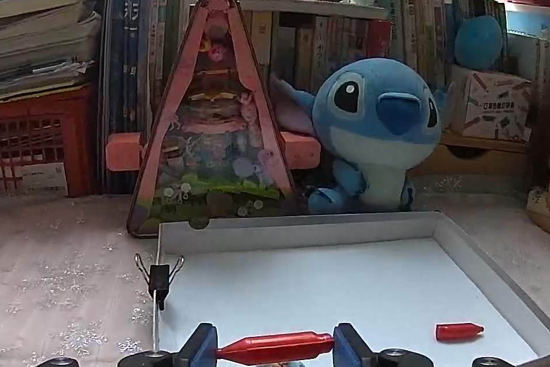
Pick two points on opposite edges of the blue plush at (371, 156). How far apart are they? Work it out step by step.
Real size ≈ 16.3 cm
Edge pixels: (351, 63), (384, 210)
Apparent size = √((384 − 351)² + (210 − 63)²) = 151 px
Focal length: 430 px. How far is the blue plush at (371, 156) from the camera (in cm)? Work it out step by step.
Depth = focal length × real size ÷ apparent size = 430 × 16.3 ÷ 151 = 46.4 cm
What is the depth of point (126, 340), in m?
0.30
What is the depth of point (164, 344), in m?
0.30
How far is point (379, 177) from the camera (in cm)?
45.9
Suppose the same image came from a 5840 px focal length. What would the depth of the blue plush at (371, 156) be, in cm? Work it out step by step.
Depth = focal length × real size ÷ apparent size = 5840 × 16.3 ÷ 151 = 630.4 cm
